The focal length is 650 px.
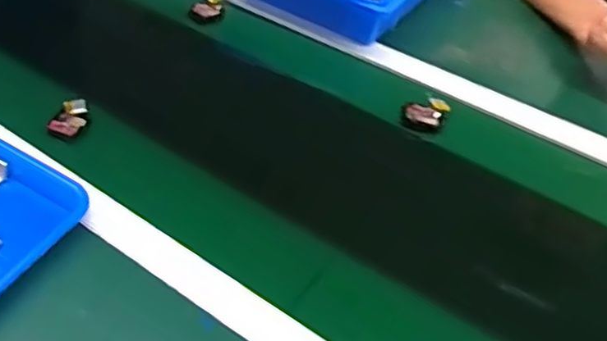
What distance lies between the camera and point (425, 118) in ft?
2.514

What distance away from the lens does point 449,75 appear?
33.88 inches

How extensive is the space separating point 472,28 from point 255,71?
434mm

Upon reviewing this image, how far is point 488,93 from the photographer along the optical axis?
856 mm

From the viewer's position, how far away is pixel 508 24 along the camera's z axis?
0.971m

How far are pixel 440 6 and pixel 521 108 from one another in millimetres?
202

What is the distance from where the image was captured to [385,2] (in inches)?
32.83

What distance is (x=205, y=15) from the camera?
849mm

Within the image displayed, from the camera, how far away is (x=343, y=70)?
89.5 cm

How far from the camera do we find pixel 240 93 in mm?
1243

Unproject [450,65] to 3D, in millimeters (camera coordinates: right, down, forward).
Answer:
(180, -136, 879)

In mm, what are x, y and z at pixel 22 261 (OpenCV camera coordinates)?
(-232, 76, 501)

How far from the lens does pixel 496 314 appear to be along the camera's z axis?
901mm

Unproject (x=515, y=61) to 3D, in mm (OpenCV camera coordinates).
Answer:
(265, -143, 906)
